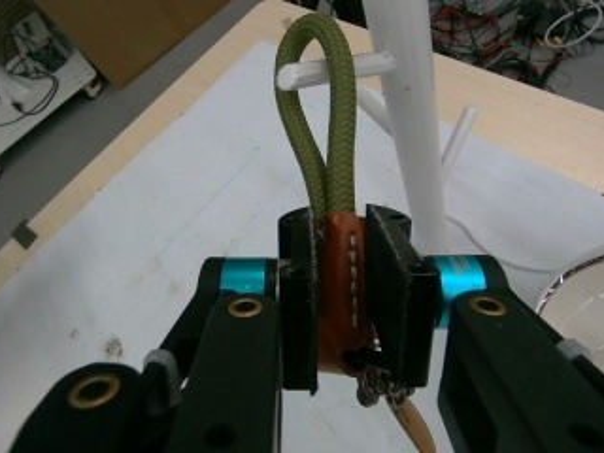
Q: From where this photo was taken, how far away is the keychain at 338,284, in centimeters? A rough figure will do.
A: The z-distance from the camera to the keychain at 338,284 is 10 cm.
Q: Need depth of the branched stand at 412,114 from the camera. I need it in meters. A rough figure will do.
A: In camera coordinates, the branched stand at 412,114 has a depth of 0.16 m.
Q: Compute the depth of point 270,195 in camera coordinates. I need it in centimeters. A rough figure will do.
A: Point 270,195 sits 38 cm from the camera.
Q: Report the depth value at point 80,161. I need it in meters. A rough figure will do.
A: The camera sees point 80,161 at a depth of 1.60 m.
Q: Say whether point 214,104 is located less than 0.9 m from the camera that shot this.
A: yes
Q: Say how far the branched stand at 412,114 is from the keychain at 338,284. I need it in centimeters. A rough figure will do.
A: The actual distance between the branched stand at 412,114 and the keychain at 338,284 is close to 9 cm.
